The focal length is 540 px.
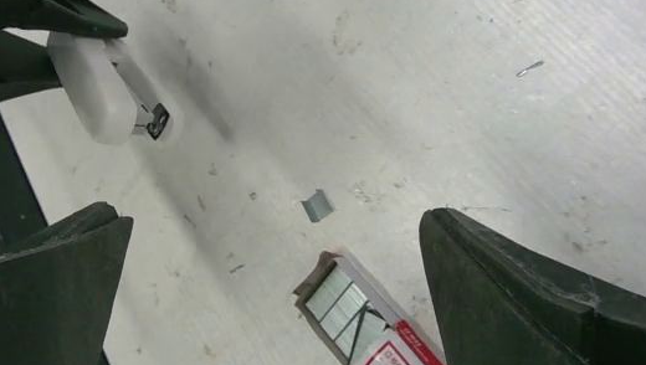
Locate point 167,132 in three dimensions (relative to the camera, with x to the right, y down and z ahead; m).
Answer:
(-0.096, -0.031, 0.326)

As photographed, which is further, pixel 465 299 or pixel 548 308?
pixel 465 299

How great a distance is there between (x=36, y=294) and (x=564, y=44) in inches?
9.06

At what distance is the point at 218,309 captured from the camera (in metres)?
0.351

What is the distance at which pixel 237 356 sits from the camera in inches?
13.45

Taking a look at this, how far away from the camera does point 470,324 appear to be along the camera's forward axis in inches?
4.62

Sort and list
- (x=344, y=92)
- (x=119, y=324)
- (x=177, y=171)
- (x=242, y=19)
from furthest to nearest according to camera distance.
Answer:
(x=119, y=324) → (x=177, y=171) → (x=242, y=19) → (x=344, y=92)

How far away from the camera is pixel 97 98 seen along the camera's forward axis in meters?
0.272

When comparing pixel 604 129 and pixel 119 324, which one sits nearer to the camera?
pixel 604 129

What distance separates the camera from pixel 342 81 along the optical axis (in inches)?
11.83

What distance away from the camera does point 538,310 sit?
3.46 inches

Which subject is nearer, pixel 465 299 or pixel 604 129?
pixel 465 299

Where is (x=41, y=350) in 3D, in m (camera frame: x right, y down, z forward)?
(-0.051, 0.031, 0.096)

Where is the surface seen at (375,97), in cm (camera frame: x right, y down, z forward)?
(2.8, -4.6, 29.0)

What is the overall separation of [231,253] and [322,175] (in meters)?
0.085

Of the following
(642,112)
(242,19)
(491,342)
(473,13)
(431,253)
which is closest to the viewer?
(491,342)

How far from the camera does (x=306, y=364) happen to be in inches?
12.40

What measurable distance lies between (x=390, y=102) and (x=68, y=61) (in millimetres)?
182

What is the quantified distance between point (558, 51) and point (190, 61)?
0.759 feet

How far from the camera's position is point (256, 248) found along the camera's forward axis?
33.4cm

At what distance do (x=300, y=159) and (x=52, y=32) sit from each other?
16.6cm

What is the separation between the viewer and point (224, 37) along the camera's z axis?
0.348 metres

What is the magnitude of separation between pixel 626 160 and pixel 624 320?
0.180 meters
